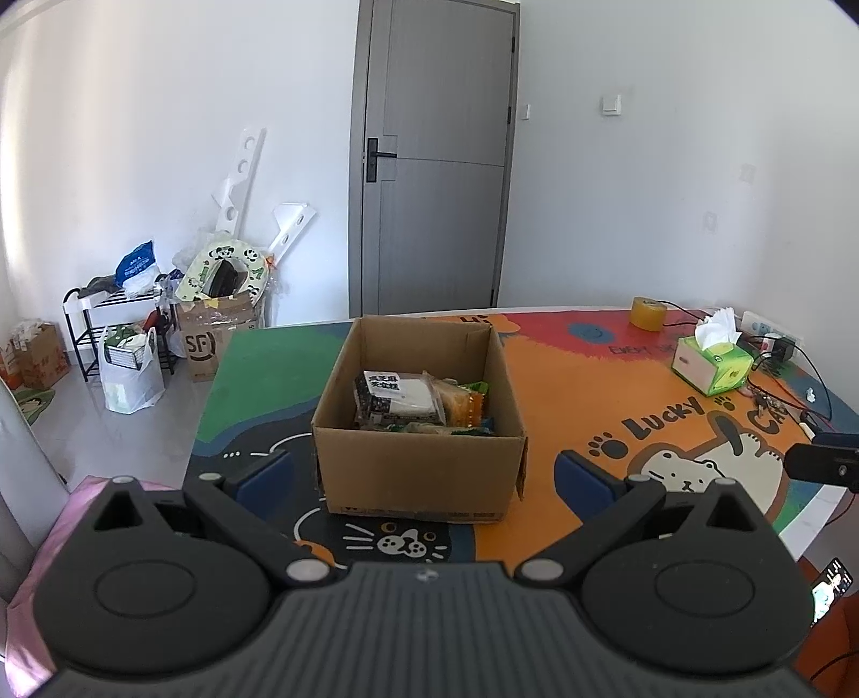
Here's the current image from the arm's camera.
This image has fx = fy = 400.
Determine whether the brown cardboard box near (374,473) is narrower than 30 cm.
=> Yes.
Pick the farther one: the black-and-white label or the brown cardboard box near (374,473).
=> The black-and-white label.
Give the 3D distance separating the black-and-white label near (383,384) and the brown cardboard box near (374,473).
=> 8.6 cm.
